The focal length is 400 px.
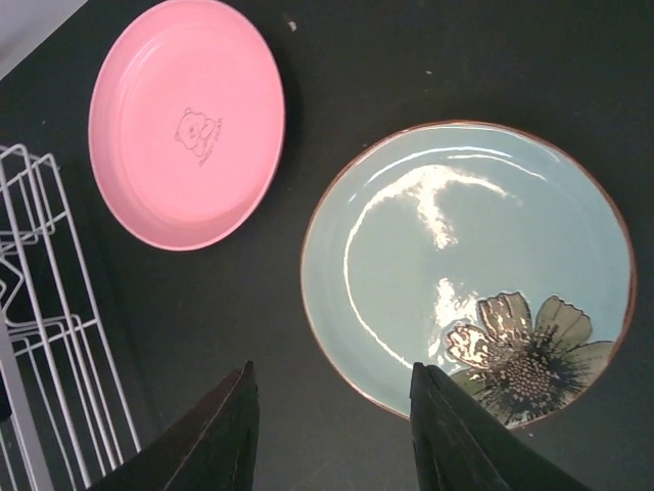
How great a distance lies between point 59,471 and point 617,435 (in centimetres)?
52.0

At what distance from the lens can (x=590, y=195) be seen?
0.726 ft

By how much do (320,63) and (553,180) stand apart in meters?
0.181

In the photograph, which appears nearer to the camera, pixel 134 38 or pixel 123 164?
pixel 134 38

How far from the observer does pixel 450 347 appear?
26.7 centimetres

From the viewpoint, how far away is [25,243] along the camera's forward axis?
1.415 ft

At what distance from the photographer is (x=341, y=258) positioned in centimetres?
28.9

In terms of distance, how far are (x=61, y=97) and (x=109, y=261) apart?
0.178 metres

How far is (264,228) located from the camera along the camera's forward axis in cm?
32.5

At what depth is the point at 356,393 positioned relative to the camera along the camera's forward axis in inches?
11.94

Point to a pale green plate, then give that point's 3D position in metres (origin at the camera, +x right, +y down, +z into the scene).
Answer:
(460, 267), at (0.090, 0.014, 0.262)

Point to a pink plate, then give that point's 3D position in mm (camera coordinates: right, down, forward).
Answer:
(188,123), at (-116, -106, 343)

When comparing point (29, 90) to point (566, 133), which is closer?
point (566, 133)

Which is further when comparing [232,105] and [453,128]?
[232,105]

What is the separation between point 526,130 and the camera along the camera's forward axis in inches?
9.79

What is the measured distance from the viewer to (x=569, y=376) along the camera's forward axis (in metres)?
0.231

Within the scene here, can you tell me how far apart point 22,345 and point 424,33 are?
0.493m

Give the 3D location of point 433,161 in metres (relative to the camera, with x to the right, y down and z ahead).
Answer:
(0.072, -0.056, 0.259)

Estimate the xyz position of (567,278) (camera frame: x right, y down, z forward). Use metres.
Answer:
(0.146, 0.019, 0.235)
